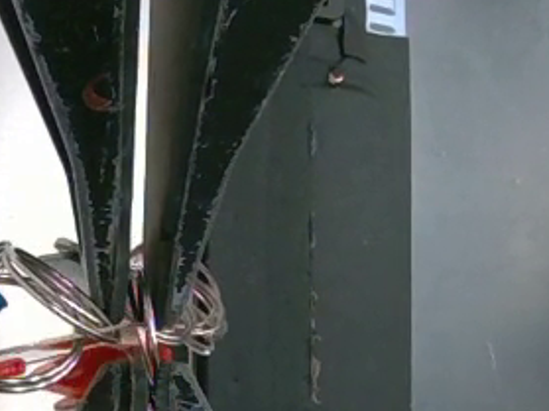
(1) Point (410, 115) — depth (millimetres)? A rough figure will do.
Solution: Around 517 mm.
(2) i need the depth for point (160, 392)
Give it in millimetres. A rough figure will do.
Solution: Approximately 122 mm.
(3) Which is closest to the camera between point (455, 36) and point (128, 293)?
Solution: That would be point (128, 293).
(4) Estimate depth: point (492, 390). Give it in millimetres. A rough figure will do.
Solution: Roughly 524 mm.
